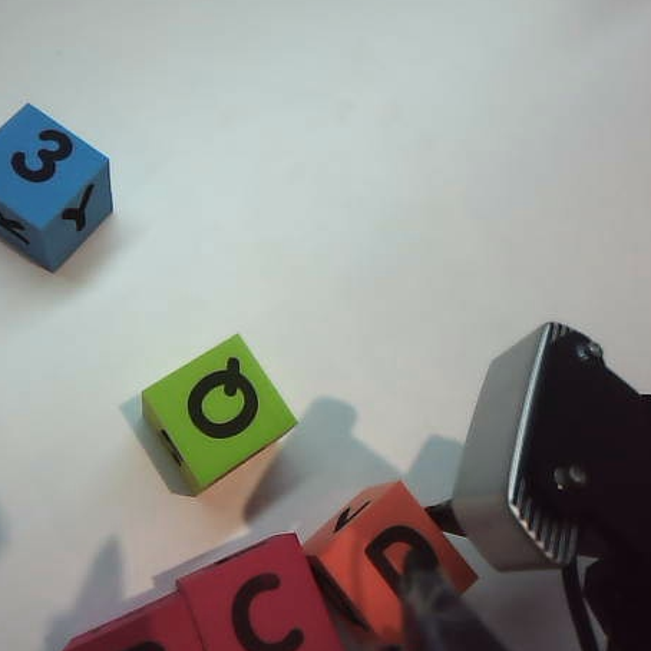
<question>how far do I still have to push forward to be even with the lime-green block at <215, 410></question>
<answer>0.164 m</answer>
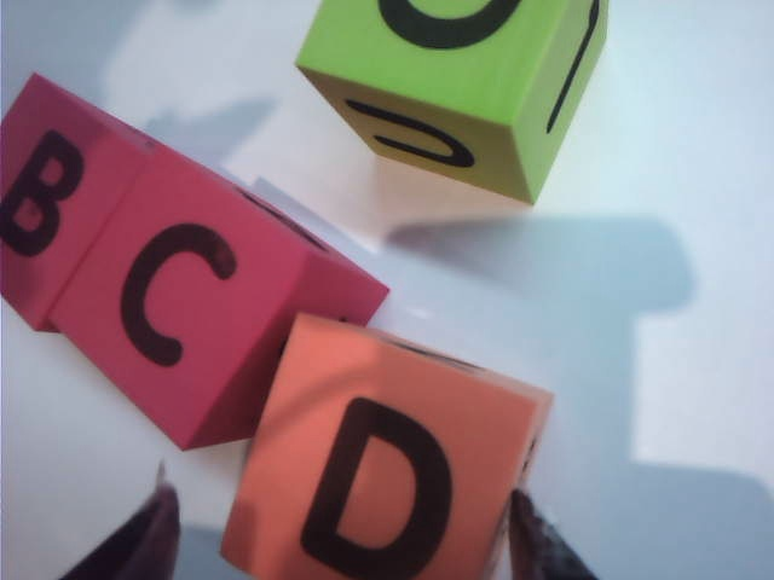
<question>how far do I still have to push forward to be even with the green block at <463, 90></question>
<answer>0.049 m</answer>
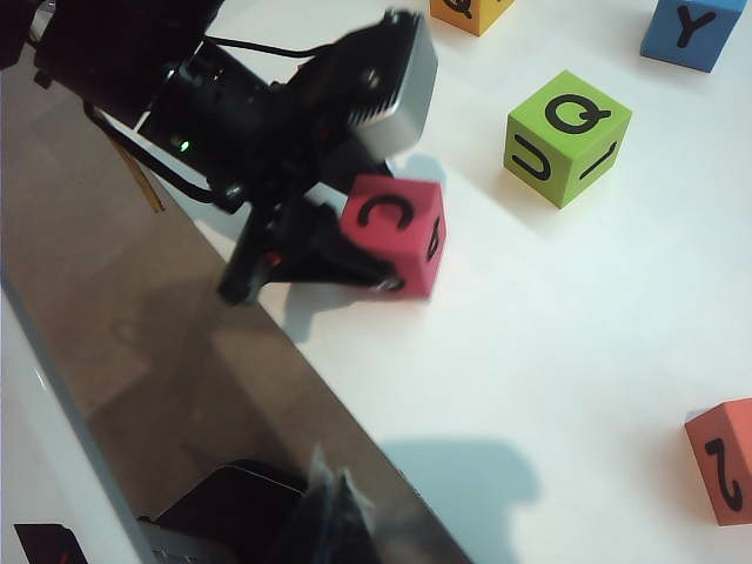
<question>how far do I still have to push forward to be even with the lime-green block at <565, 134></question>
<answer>0.253 m</answer>
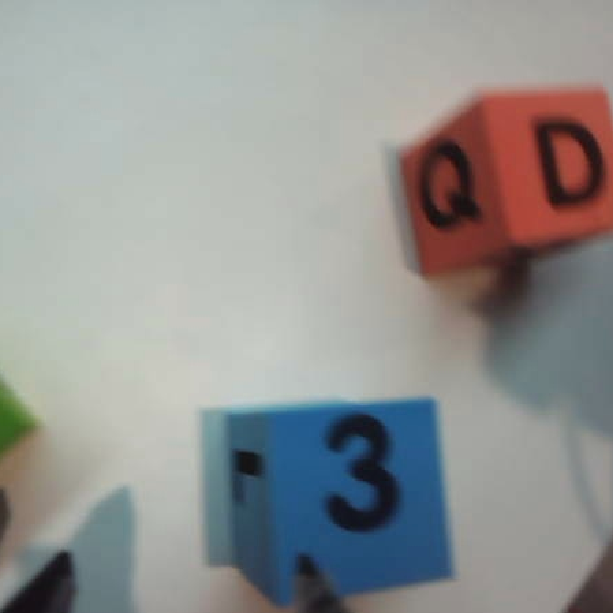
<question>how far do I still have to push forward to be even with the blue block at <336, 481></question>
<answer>0.060 m</answer>
